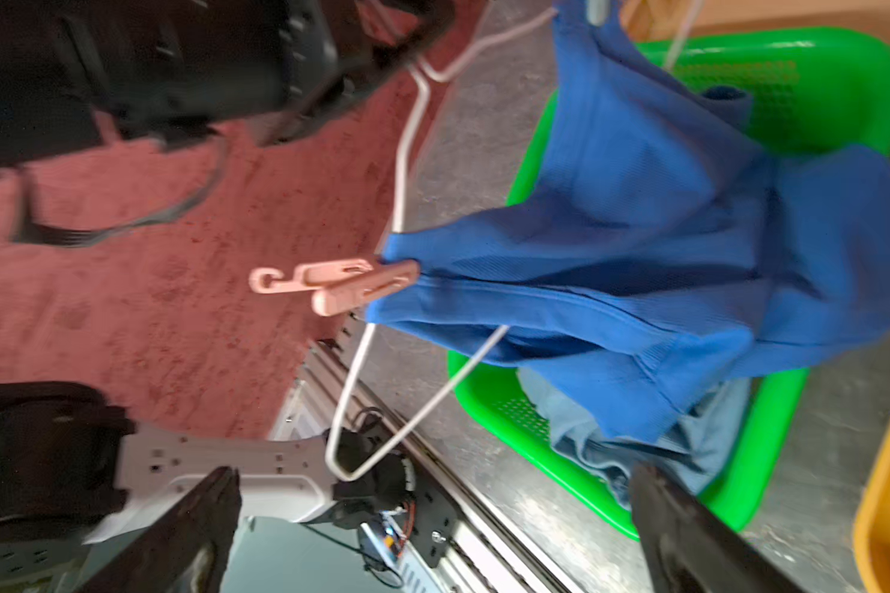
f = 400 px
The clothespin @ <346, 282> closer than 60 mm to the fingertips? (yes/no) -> no
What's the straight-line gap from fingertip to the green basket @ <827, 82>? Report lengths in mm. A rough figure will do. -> 414
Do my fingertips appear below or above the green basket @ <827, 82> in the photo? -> below
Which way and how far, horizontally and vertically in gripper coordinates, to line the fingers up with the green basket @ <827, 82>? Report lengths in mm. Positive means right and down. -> (303, -64)
